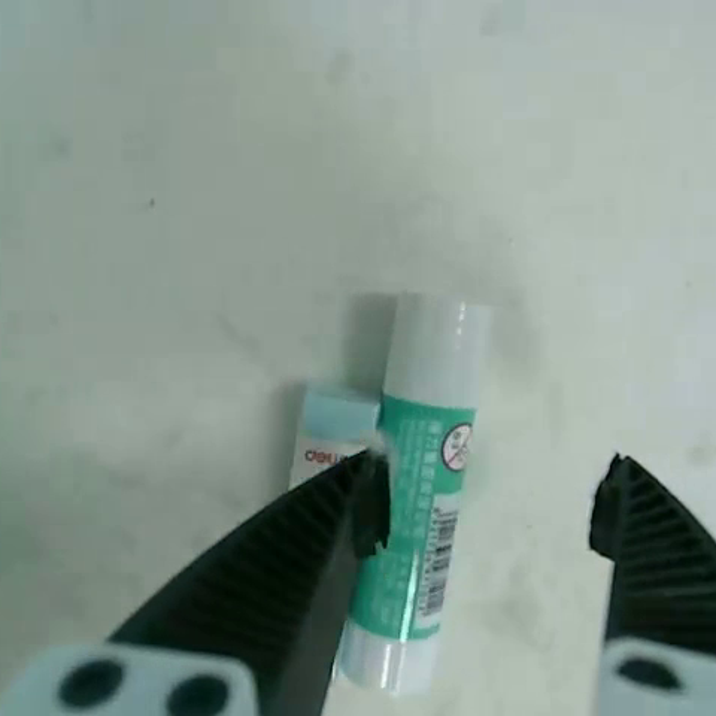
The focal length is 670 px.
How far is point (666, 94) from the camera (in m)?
0.153
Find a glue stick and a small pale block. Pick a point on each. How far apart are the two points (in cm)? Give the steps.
Glue stick: pixel (416, 507), depth: about 13.4 cm
Small pale block: pixel (330, 434), depth: about 13.6 cm
Gap in the image plane: about 2.3 cm
Depth gap = 13.6 - 13.4 = 0.2 cm
Straight-line distance = sqrt(gap in the image plane^2 + depth gap^2) = sqrt(2.3^2 + 0.2^2) = 2.3 cm
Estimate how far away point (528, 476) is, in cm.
15.8
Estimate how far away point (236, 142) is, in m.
0.149
